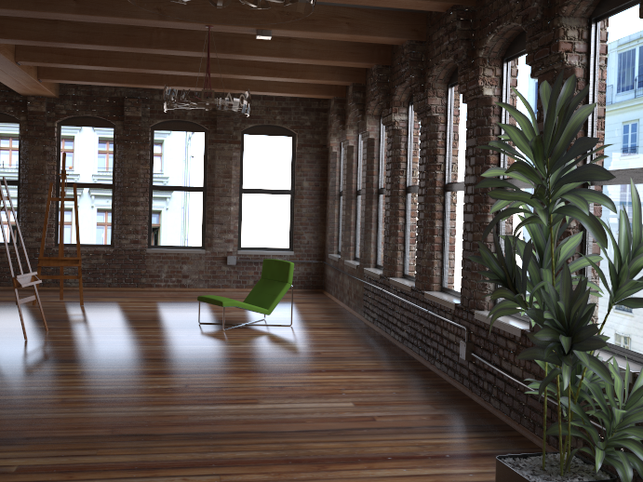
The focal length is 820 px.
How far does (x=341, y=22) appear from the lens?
7.82 m

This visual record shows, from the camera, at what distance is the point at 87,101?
533 inches

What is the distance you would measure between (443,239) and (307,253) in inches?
256

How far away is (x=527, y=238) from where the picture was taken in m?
5.92

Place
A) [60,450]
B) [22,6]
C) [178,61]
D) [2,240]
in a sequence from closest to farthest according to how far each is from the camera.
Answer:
1. [60,450]
2. [22,6]
3. [178,61]
4. [2,240]

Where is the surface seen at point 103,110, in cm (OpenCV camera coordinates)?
(-353, -213, 1360)

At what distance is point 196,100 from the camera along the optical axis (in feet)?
24.1

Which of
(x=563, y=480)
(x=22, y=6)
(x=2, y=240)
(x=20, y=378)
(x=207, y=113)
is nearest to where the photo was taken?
(x=563, y=480)

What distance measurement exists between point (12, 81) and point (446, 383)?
25.9 feet

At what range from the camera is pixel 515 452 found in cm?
504

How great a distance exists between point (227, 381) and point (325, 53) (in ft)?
13.5

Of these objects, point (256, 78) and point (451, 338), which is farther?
point (256, 78)

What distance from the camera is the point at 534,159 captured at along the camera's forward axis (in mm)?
3466

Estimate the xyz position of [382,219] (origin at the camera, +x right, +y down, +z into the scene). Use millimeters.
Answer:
(793, -282, 10584)

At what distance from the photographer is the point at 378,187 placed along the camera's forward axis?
10826mm

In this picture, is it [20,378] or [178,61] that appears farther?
[178,61]

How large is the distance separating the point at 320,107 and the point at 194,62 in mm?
3956

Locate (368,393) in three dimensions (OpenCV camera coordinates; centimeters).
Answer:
(37, 121, 660)

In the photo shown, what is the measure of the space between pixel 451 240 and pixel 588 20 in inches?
121

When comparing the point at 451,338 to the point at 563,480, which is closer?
the point at 563,480

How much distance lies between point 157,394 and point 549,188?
12.8 ft

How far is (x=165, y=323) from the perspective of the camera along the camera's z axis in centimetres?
1018

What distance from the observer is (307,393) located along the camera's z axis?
6566 mm
